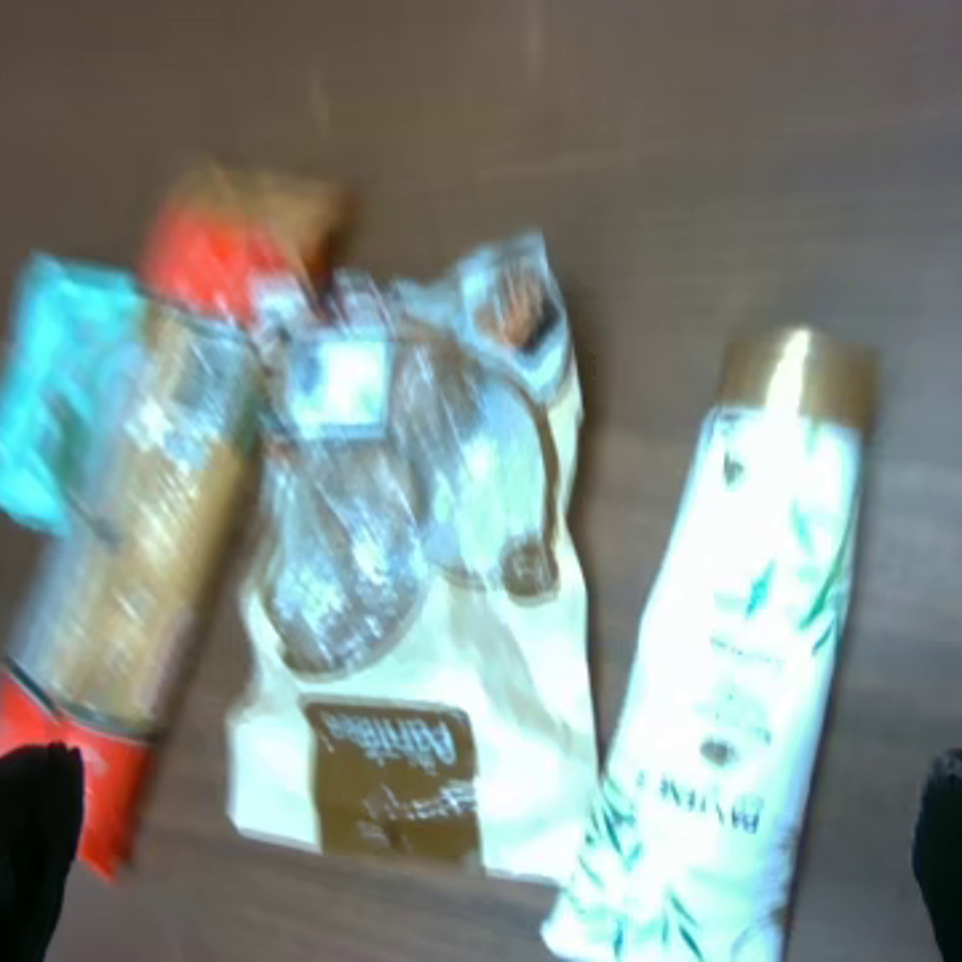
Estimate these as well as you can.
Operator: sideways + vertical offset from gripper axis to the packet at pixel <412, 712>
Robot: 3.1 cm to the left, 14.3 cm down
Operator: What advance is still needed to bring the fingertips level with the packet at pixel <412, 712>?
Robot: Around 18.6 cm
